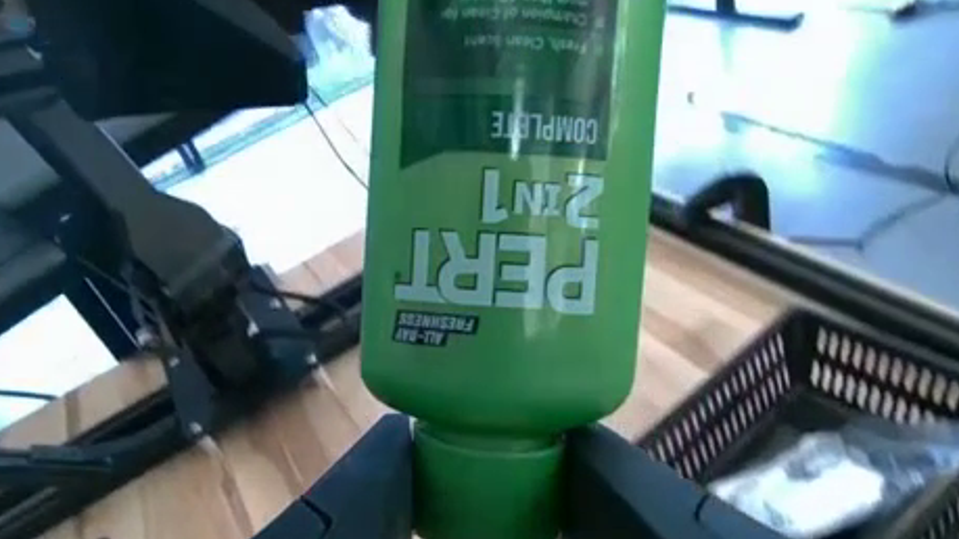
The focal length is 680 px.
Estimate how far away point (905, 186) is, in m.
1.77
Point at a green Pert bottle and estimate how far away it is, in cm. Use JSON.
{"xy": [521, 24], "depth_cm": 8.1}
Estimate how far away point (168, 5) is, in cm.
15.5
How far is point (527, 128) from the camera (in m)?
0.08
